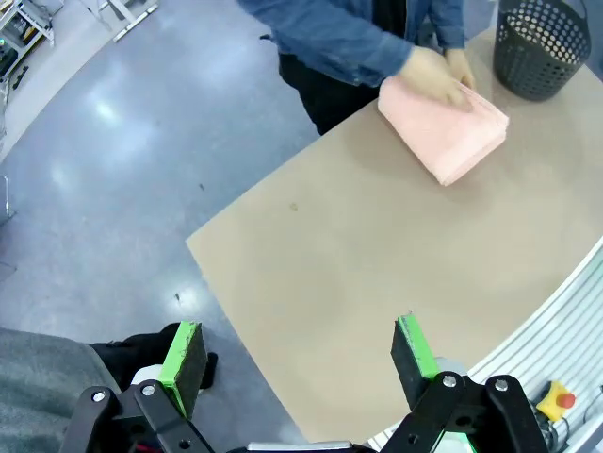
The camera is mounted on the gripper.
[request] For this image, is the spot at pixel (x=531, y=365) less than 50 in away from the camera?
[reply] Yes
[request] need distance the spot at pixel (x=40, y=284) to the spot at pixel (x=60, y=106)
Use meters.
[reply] Around 1.591 m.
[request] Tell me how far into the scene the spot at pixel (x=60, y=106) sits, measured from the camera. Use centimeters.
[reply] Roughly 239.5 cm.
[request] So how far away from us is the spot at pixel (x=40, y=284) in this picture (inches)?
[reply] Estimated at 77.4 in.
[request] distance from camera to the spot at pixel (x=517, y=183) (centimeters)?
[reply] I'd estimate 64.6 cm.
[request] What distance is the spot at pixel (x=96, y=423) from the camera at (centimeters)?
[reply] Around 8.0 cm.
